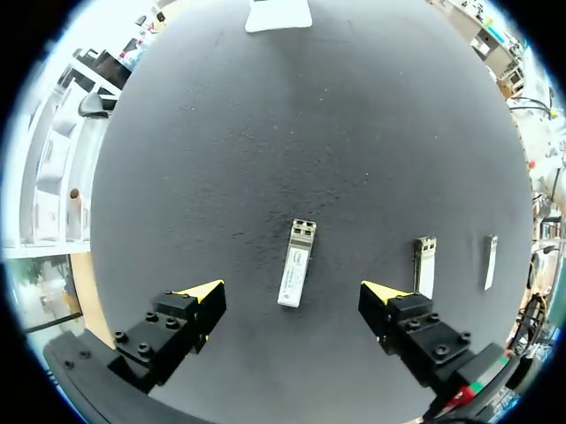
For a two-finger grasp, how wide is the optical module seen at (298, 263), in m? 0.014 m
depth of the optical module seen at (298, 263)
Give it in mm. 112 mm
